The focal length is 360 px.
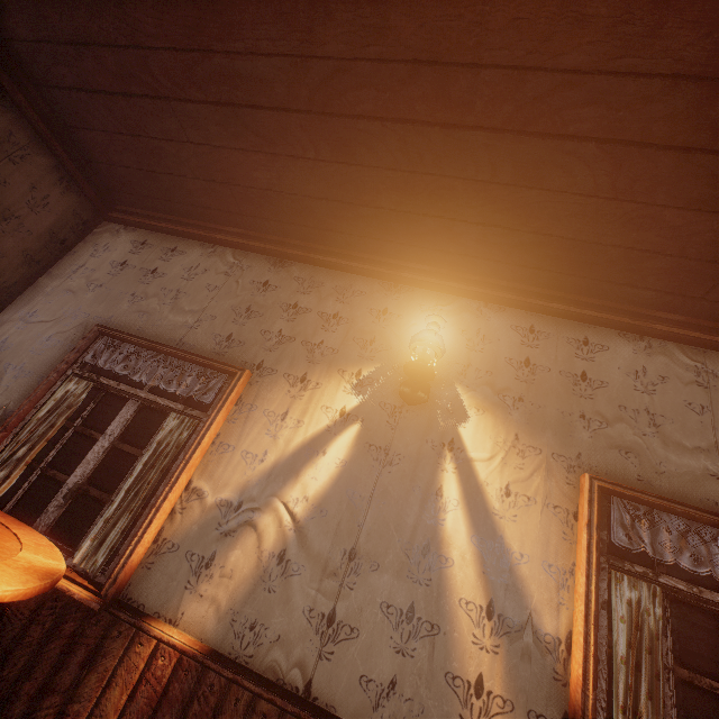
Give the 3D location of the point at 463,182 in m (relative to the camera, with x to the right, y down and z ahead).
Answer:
(0.74, -1.25, 2.54)

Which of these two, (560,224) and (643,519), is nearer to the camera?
(643,519)

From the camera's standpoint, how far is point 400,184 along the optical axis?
2727 millimetres

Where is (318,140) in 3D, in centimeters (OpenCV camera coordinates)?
(-30, -162, 267)

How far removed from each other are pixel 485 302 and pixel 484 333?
0.33 m

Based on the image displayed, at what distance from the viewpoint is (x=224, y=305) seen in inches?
131

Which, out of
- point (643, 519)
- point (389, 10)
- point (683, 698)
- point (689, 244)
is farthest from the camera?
point (683, 698)

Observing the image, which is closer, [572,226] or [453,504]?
[453,504]

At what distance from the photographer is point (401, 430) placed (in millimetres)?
2541

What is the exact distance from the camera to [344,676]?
1849mm

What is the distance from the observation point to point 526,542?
2.12 metres

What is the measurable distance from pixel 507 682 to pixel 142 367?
10.3ft

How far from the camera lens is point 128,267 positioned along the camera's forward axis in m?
3.70

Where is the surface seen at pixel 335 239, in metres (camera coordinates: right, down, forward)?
(-0.23, -1.14, 3.42)

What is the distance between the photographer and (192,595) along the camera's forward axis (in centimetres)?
209

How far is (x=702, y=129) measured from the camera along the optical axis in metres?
1.88

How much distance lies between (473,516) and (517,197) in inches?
84.5

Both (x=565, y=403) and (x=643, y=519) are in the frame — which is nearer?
(x=643, y=519)

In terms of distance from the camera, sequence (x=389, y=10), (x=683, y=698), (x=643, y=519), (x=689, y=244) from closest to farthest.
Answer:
(x=389, y=10) < (x=643, y=519) < (x=689, y=244) < (x=683, y=698)

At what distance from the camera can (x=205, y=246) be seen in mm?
3797

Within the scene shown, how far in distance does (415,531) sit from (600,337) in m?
2.09

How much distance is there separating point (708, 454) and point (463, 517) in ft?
5.40

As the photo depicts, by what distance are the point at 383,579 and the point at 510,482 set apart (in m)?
0.98
